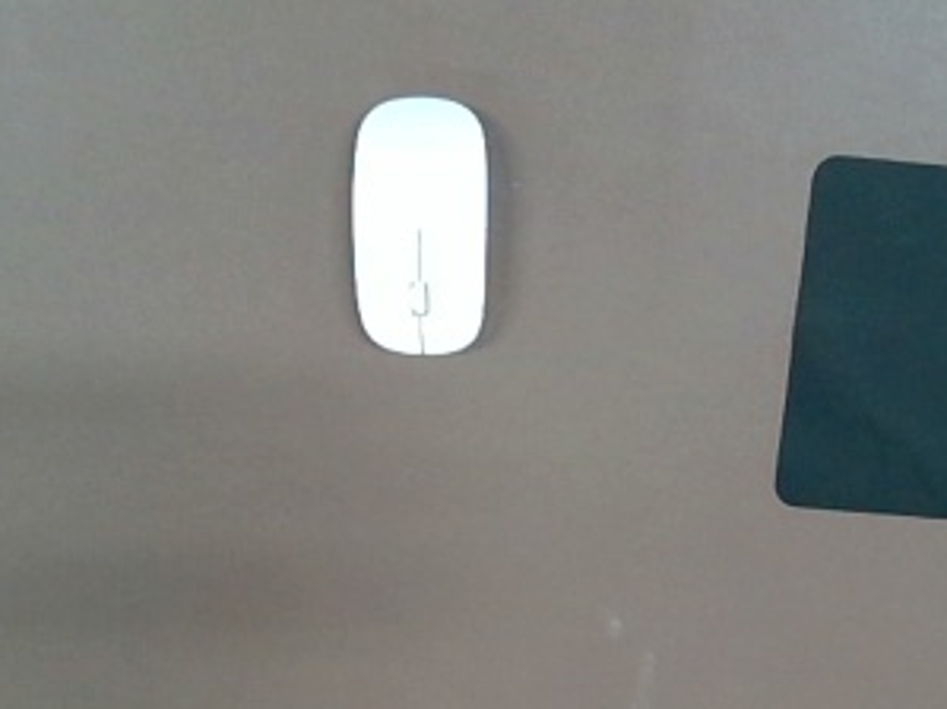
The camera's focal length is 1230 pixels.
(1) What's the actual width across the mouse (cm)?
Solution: 5.9
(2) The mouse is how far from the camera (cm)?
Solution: 53.4
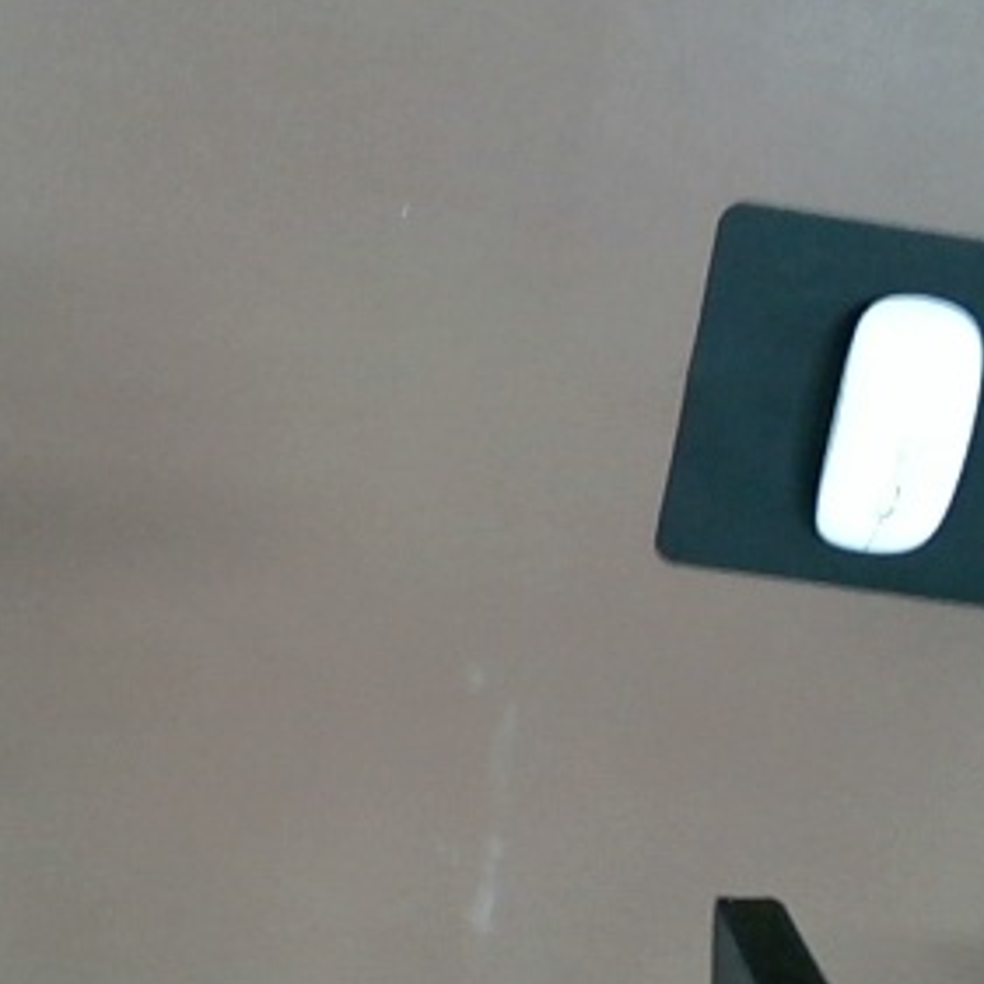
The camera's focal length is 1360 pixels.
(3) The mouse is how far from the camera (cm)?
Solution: 58.5
